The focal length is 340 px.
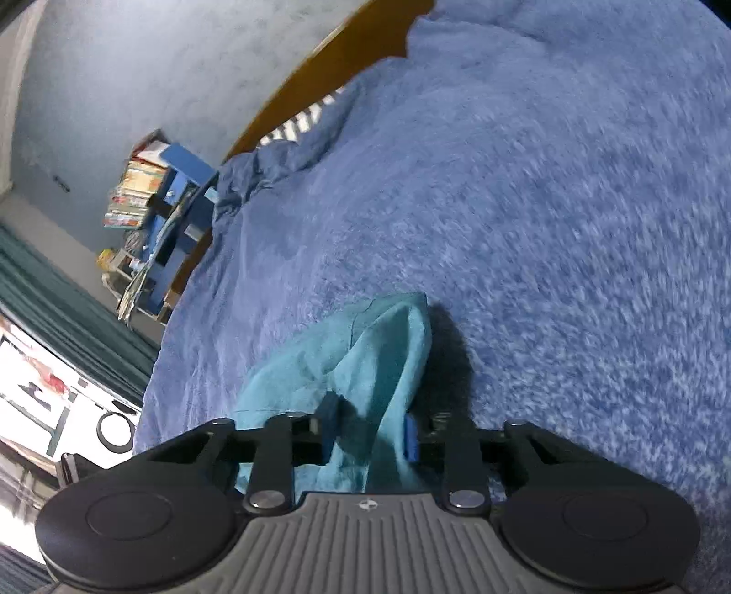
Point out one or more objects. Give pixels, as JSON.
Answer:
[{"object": "dark curtain", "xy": [60, 311]}, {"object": "blue blanket", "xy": [548, 228]}, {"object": "wooden headboard", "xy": [329, 68]}, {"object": "cluttered blue shelf", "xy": [155, 201]}]

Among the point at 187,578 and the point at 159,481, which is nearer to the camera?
the point at 187,578

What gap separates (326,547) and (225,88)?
206.9 centimetres

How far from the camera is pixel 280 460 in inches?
2.85

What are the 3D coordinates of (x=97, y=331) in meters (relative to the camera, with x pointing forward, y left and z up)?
(2.195, 2.360, -0.088)

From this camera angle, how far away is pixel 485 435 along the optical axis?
0.291 feet

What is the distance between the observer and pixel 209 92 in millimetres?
1435

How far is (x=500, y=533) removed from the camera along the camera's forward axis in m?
0.05

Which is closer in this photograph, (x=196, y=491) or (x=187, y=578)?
(x=187, y=578)

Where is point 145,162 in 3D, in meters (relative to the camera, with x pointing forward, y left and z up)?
(1.665, 1.481, 1.022)

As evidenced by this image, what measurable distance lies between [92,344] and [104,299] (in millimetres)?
464

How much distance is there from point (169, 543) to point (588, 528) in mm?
70

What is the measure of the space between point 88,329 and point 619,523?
321.6 cm

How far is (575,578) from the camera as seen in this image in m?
0.03

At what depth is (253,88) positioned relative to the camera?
1427mm

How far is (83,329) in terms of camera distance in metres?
2.06

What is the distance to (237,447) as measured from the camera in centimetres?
8.6

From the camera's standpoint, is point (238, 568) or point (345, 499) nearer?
point (238, 568)
